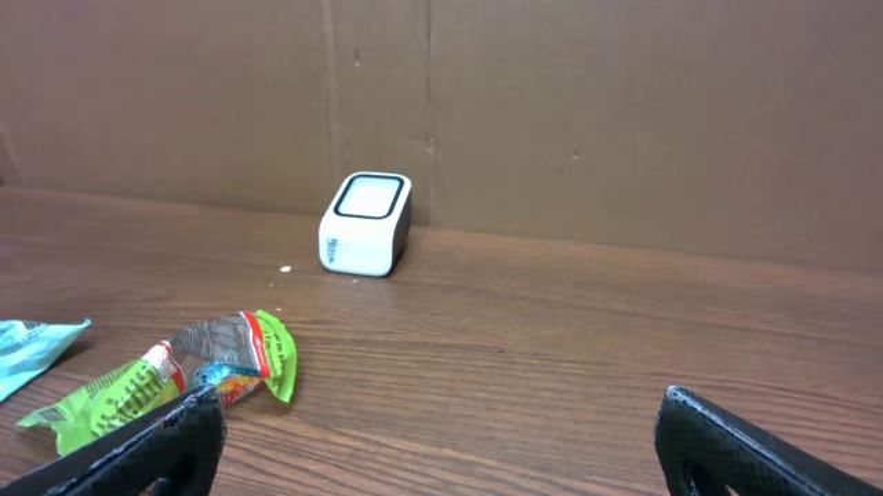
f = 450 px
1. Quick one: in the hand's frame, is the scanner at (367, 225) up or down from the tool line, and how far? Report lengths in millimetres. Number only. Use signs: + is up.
-119
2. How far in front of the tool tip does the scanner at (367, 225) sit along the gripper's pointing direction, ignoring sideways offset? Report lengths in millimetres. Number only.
402
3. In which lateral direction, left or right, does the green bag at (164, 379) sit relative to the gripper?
left
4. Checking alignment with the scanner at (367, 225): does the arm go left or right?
left
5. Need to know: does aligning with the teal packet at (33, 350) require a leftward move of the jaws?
yes
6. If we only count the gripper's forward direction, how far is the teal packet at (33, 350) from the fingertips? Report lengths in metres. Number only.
0.22
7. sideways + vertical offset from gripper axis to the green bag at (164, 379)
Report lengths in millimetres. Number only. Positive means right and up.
-177, -126
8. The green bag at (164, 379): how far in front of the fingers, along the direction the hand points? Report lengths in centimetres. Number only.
15
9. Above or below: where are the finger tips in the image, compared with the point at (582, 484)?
above
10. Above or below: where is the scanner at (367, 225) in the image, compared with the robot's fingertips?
above
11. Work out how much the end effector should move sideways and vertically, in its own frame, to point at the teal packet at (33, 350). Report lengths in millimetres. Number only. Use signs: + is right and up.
-335, -160
